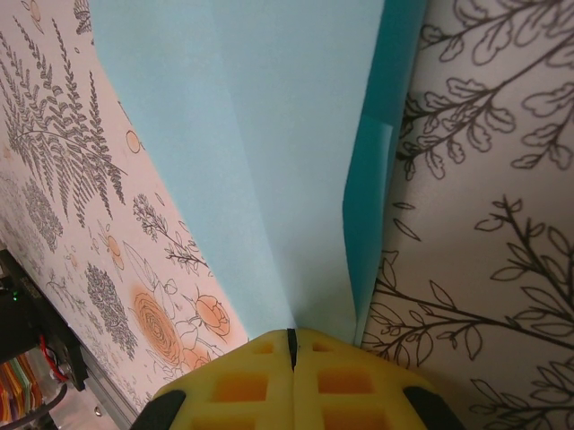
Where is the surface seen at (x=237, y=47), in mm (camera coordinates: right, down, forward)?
(-10, -33, 70)

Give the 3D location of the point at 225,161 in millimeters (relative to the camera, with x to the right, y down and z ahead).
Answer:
(-15, -13, 84)

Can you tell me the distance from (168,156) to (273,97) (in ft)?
0.158

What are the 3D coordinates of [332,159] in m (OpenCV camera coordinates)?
(0.008, -0.010, 0.065)

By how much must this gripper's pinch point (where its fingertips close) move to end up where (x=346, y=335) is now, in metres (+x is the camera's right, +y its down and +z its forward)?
(0.012, -0.008, -0.013)

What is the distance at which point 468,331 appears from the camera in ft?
0.202

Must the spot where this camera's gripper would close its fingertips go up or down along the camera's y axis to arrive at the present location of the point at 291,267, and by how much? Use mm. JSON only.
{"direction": "up", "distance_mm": 23}

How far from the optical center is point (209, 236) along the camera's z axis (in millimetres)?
103

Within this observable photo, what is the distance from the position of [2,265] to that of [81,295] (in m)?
0.239

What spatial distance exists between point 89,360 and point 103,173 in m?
0.237

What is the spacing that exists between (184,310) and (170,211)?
4.3cm

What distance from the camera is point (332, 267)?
0.245ft

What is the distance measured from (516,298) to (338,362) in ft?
0.117

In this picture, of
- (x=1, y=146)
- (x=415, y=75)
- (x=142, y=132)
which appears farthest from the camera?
(x=1, y=146)

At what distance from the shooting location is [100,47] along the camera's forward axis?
0.107 meters

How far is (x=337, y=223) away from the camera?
6.9 centimetres

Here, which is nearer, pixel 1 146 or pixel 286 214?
pixel 286 214

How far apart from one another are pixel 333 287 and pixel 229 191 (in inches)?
1.36

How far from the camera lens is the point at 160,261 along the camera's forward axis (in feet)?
0.445

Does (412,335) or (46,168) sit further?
(46,168)

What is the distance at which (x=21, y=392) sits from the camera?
0.684 metres

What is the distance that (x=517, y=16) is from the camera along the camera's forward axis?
0.043 meters

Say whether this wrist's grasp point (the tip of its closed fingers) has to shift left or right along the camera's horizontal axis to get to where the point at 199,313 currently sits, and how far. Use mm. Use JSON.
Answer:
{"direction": "left", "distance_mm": 34}

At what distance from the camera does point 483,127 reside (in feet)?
0.163

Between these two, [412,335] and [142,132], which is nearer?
[412,335]

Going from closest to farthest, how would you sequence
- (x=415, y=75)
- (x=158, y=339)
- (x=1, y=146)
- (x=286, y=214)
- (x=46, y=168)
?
(x=415, y=75), (x=286, y=214), (x=158, y=339), (x=46, y=168), (x=1, y=146)

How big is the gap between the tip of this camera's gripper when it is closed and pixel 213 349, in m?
0.050
